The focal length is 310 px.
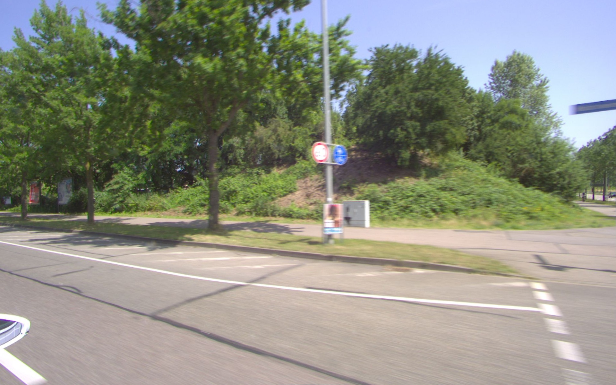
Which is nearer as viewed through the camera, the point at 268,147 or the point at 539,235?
the point at 539,235

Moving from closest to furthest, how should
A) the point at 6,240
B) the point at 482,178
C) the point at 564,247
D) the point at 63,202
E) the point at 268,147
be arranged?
the point at 564,247 → the point at 6,240 → the point at 482,178 → the point at 268,147 → the point at 63,202

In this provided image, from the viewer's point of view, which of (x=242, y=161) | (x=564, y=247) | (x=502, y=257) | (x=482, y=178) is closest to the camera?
(x=502, y=257)

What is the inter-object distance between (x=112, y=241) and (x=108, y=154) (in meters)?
7.73

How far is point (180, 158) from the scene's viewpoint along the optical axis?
32416 mm

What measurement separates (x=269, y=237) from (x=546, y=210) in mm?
15624

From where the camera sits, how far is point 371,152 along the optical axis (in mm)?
20097

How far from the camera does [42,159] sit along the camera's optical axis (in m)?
18.7

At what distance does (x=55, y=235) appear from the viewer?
543 inches

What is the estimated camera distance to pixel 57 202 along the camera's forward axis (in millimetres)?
36951

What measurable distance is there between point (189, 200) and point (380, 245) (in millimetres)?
18618

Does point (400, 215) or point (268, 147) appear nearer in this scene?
point (400, 215)

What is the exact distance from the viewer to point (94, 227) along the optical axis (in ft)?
52.7

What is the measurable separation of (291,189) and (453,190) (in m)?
10.0

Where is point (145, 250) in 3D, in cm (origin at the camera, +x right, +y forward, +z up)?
(-496, 960, -153)

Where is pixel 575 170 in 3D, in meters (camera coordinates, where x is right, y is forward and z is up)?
(19.27, 22.76, 1.97)

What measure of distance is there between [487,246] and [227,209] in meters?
15.7

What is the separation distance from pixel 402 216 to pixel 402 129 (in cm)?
571

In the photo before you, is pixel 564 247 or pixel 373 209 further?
pixel 373 209

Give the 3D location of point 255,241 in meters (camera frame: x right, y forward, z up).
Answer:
(-1.72, 10.18, -1.32)

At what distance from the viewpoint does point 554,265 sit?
279 inches

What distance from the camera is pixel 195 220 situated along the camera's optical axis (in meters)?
18.3

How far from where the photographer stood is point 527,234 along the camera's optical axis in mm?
11111
